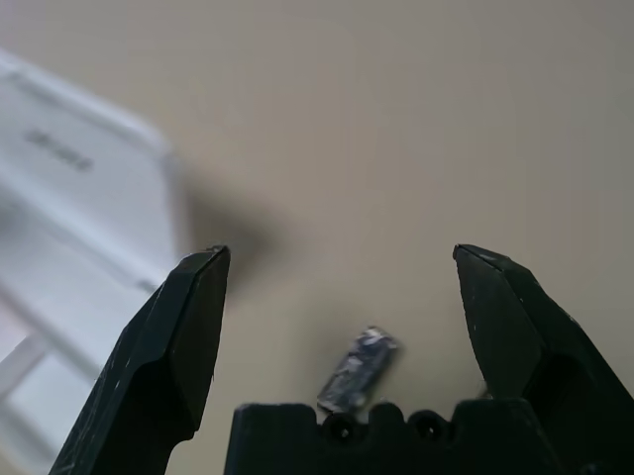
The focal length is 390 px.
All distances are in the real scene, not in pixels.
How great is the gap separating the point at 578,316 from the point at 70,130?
25.5cm

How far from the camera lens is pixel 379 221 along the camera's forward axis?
219 mm

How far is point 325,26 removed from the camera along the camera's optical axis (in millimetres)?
320

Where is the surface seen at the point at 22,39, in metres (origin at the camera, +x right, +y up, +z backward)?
(-0.268, 0.184, -0.362)

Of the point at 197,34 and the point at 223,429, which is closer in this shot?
the point at 223,429

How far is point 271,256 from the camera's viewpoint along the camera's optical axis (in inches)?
8.51

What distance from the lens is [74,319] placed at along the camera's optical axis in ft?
0.67

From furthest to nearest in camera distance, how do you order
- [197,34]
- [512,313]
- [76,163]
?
[197,34] > [76,163] > [512,313]

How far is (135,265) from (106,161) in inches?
2.28

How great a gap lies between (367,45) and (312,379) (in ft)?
0.82

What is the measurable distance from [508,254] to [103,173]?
0.21 m

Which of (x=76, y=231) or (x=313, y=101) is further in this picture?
(x=313, y=101)

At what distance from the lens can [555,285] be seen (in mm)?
189

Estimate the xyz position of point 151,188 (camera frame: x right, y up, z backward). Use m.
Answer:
(-0.068, 0.021, -0.166)

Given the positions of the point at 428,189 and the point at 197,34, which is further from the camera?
the point at 197,34

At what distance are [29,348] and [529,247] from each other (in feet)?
0.86

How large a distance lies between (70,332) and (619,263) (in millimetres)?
278

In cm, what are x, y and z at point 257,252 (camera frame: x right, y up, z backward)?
(-3.0, -0.9, -21.9)

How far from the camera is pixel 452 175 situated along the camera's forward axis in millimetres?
229

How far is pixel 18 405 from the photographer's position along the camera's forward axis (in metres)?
0.18

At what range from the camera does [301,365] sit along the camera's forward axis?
0.601 feet

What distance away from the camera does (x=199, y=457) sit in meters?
0.17

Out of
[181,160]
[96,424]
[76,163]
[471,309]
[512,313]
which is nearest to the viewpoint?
[96,424]
